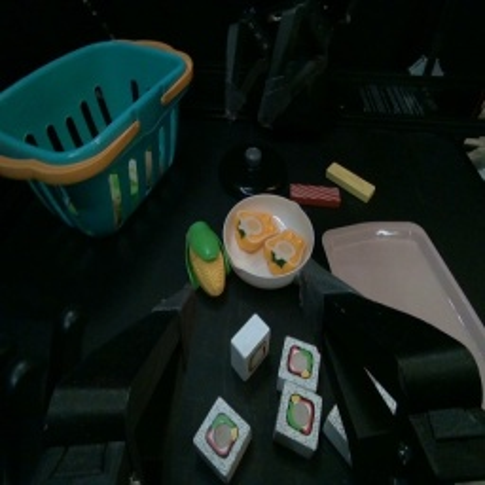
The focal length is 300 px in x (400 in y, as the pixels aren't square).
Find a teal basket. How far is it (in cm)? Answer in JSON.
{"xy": [95, 124], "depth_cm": 55.4}
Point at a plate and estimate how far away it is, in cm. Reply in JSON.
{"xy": [269, 235], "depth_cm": 42.5}
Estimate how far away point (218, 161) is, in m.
0.553
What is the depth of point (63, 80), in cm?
49.3
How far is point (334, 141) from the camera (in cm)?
58.4
